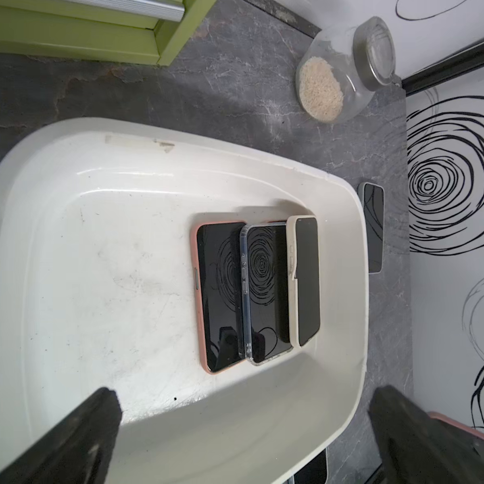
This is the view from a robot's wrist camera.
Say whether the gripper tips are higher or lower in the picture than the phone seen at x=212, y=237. Lower.
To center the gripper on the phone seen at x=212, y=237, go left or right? Left.
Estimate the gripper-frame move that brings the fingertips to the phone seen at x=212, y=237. 3.2 cm left, 3.3 cm down, 19.2 cm forward.
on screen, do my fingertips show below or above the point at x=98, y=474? Above.
